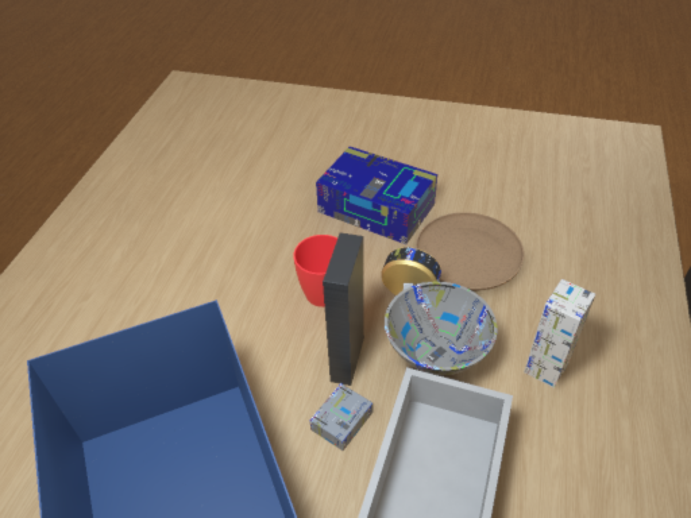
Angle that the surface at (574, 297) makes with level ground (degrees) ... 0
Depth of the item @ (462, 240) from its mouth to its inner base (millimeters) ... 15
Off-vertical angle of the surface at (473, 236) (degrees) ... 90
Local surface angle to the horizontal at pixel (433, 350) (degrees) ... 0
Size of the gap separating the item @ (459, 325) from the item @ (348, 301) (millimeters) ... 31
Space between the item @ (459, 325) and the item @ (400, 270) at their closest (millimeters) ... 15
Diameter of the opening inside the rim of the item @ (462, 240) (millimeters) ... 166
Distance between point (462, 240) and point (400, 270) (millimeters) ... 177
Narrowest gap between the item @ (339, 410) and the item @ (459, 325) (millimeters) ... 67
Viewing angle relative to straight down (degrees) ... 44
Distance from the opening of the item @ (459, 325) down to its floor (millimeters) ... 68
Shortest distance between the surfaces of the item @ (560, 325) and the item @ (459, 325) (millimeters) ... 46
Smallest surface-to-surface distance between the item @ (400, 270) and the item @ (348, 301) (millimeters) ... 85
